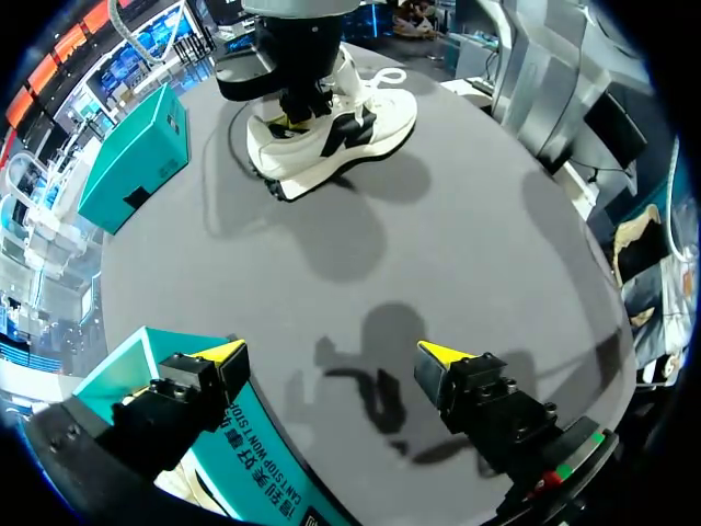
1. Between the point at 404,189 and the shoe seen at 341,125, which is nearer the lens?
The shoe seen at 341,125.
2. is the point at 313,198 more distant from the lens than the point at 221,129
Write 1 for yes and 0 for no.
0
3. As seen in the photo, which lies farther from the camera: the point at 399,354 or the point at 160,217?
The point at 160,217.
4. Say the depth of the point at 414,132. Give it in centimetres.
Approx. 35 centimetres.
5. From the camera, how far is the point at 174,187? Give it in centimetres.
Approx. 38 centimetres.
